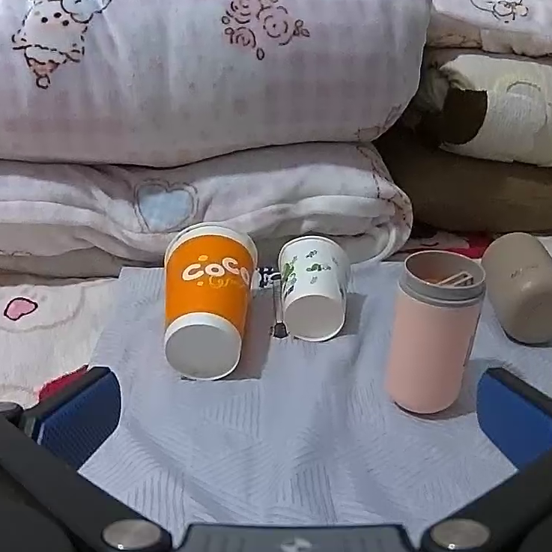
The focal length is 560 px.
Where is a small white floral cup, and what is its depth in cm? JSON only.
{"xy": [315, 287], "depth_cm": 46.8}
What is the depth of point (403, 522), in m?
0.308
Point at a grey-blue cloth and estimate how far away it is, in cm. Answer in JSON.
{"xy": [299, 424], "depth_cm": 38.6}
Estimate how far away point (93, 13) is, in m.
0.497
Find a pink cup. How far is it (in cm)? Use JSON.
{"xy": [428, 332], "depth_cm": 36.5}
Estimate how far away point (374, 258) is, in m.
0.620
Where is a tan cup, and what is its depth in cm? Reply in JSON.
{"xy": [529, 287], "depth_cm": 46.1}
